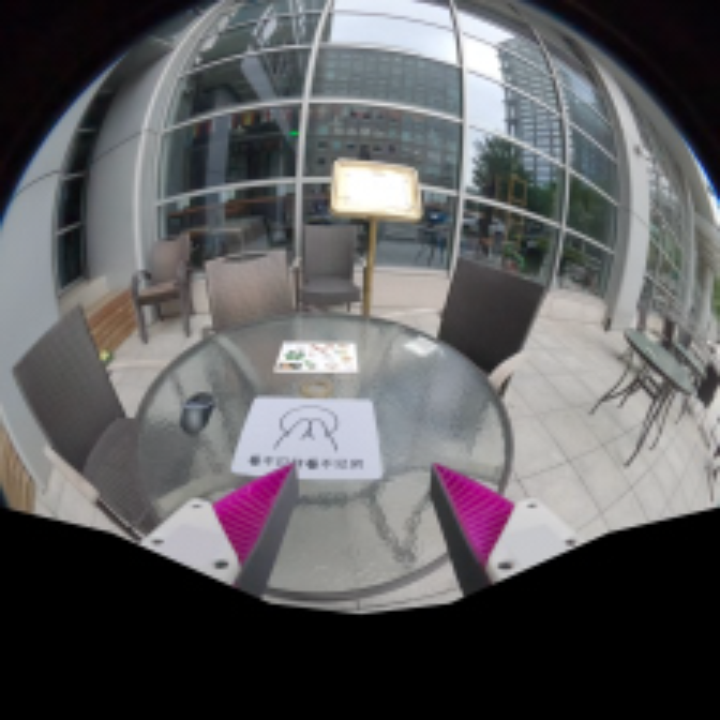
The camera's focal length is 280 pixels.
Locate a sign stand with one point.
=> <377, 191>
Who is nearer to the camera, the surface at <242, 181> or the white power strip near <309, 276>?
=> no white power strip in view
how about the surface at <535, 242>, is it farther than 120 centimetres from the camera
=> yes
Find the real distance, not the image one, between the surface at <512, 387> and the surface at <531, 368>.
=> 50 centimetres
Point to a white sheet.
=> <306, 435>
